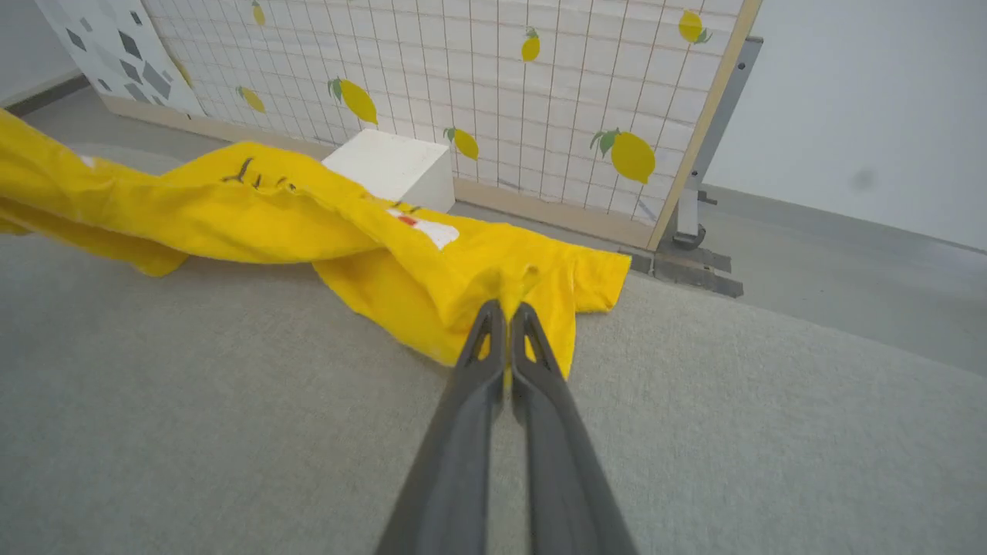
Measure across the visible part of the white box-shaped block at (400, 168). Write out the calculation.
Actual size ~ 25.9 cm
Edge pixels: (332, 152), (452, 181)
Size in the image = sqrt((452 - 332)**2 + (181 - 152)**2) = 123 px
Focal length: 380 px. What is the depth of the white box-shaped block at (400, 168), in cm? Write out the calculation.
Depth = focal length * actual size / size in the image = 380 * 25.9 / 123 = 80.0 cm
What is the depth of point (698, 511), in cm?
17.6
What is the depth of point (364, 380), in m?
0.217
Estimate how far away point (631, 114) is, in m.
0.628
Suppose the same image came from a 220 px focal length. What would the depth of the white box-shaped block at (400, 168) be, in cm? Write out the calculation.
Depth = focal length * actual size / size in the image = 220 * 25.9 / 123 = 46.3 cm
